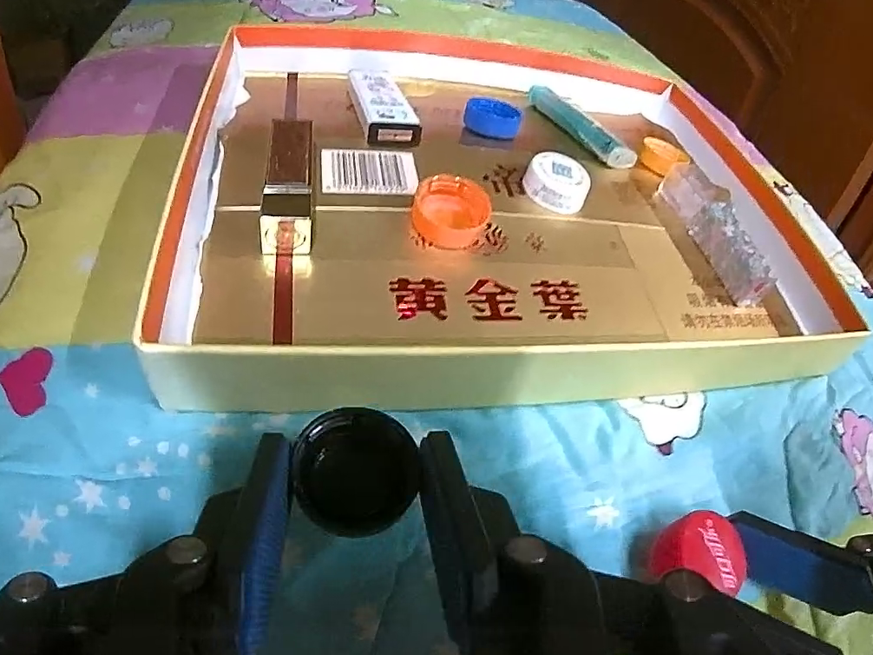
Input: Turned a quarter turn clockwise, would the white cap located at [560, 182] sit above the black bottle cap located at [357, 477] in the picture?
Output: No
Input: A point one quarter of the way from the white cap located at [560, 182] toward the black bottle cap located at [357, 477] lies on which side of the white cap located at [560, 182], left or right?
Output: Left
